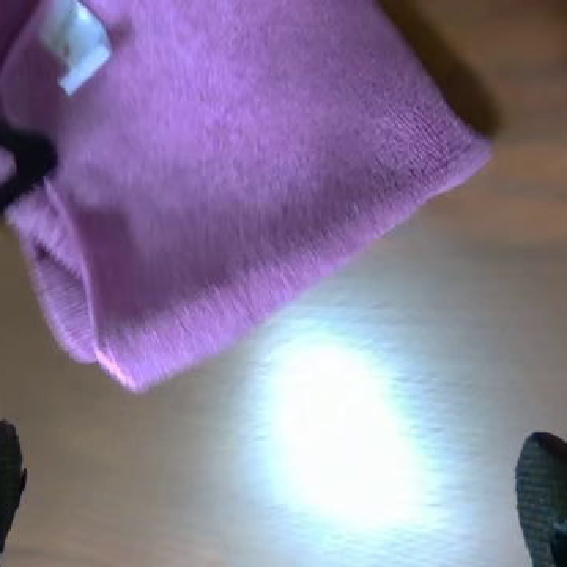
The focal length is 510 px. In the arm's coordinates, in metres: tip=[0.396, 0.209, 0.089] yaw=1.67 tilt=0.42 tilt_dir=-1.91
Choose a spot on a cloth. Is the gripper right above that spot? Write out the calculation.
Cloth: pixel (259, 136)
Where the gripper would land: (372, 316)
Offset right in the image ≈ -0.039 m
Offset up in the image ≈ 0.062 m
Image right, in the arm's axes = (cos(yaw), sin(yaw)) = (cos(1.67), sin(1.67)) = (-0.099, 0.995)
Image up, in the arm's axes = (-sin(yaw), cos(yaw)) = (-0.995, -0.099)
Move = offset right · image right + offset up · image up = -0.039 · (-0.099, 0.995) + 0.062 · (-0.995, -0.099) = (-0.058, -0.045) m
New position = tip + move = (0.396, 0.209) + (-0.058, -0.045) = (0.338, 0.164) m
Length of the move = √((-0.058)² + (-0.045)²) = 0.073 m
Lined up (within 0.02 m)? 0.073 ≥ 0.02, so no
